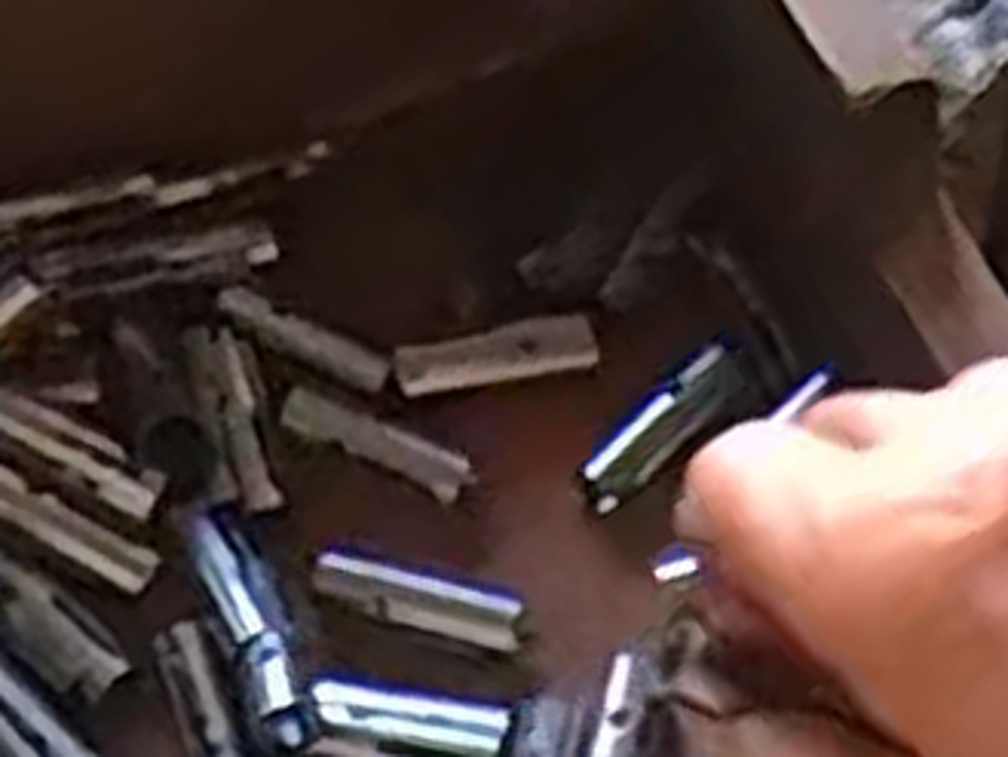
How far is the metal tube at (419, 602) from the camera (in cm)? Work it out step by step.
Edges: (311, 571), (524, 629)
True span ~ 3.9 cm
Apparent span = sqrt((524 - 311)**2 + (629 - 571)**2) = 221 px
Focal length ~ 2210 px
Distance from the camera = focal length * true span / apparent span = 2210 * 3.9 / 221 = 39.0 cm
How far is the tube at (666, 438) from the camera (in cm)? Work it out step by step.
Edges: (580, 491), (748, 361)
True span ~ 3.9 cm
Apparent span = sqrt((748 - 580)**2 + (491 - 361)**2) = 212 px
Distance from the camera = focal length * true span / apparent span = 2210 * 3.9 / 212 = 40.7 cm
